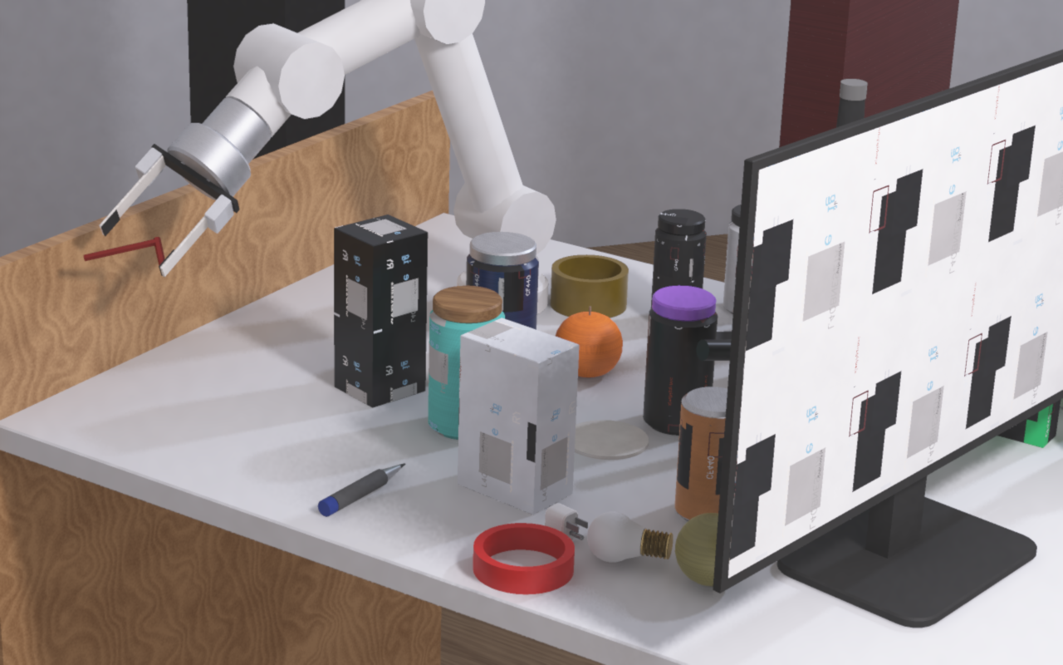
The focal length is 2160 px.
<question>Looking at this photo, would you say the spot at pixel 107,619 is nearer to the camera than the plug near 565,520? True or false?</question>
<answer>false</answer>
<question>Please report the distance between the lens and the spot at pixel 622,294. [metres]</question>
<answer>2.58 m</answer>
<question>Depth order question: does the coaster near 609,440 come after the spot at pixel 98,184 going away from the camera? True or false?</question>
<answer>false</answer>
